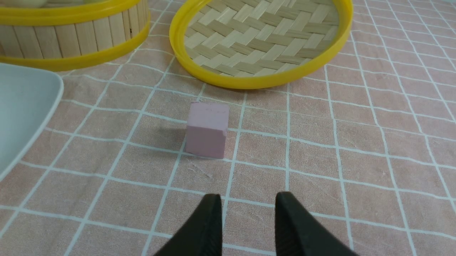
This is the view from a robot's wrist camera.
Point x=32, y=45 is 3.1 cm above the tabletop.
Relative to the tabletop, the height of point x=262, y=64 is 1.8 cm.
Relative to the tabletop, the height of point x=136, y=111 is 0.0 cm.
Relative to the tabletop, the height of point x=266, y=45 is 2.1 cm.
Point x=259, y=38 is 2.0 cm above the tabletop.
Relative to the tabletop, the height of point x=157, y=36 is 0.0 cm.
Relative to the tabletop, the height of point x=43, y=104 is 1.6 cm.
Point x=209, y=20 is 1.7 cm above the tabletop.
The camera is 21.6 cm above the tabletop.
